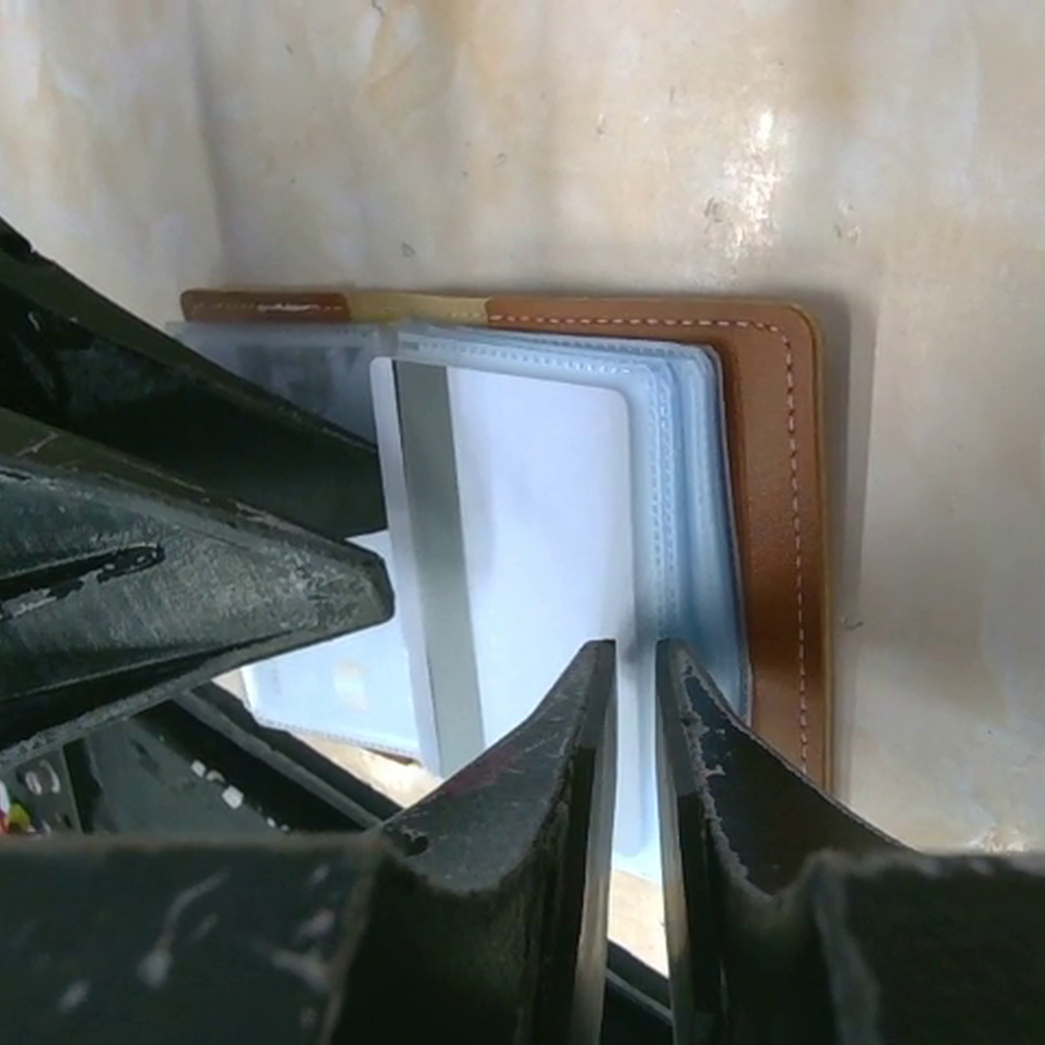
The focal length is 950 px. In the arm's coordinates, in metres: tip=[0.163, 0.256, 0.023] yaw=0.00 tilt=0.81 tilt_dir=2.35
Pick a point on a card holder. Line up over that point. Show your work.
Card holder: at (789, 501)
Where the gripper would land: (644, 654)
Error right in the picture ≈ 0.022 m
Error up in the picture ≈ 0.028 m
Picture right, in the arm's axes = (cos(yaw), sin(yaw)) = (cos(0.00), sin(0.00)) = (1.000, 0.000)
Picture up, in the arm's axes = (-sin(yaw), cos(yaw)) = (0.000, 1.000)
Move = error right · picture right + error up · picture up = 0.022 · (1.000, 0.000) + 0.028 · (0.000, 1.000) = (0.022, 0.028) m
Goal = tip + move = (0.163, 0.256) + (0.022, 0.028) = (0.185, 0.284) m
Length of the move = √(0.022² + 0.028²) = 0.036 m
Lined up already (within 0.02 m)? 0.036 ≥ 0.02, so no
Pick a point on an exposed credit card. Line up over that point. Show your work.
Exposed credit card: at (534, 523)
Where the gripper would land: (644, 654)
Error right in the picture ≈ -0.021 m
Error up in the picture ≈ 0.018 m
Picture right, in the arm's axes = (cos(yaw), sin(yaw)) = (cos(0.00), sin(0.00)) = (1.000, 0.000)
Picture up, in the arm's axes = (-sin(yaw), cos(yaw)) = (0.000, 1.000)
Move = error right · picture right + error up · picture up = -0.021 · (1.000, 0.000) + 0.018 · (0.000, 1.000) = (-0.021, 0.018) m
Goal = tip + move = (0.163, 0.256) + (-0.021, 0.018) = (0.142, 0.274) m
Length of the move = √((-0.021)² + 0.018²) = 0.028 m
Lined up already (within 0.02 m)? 0.028 ≥ 0.02, so no
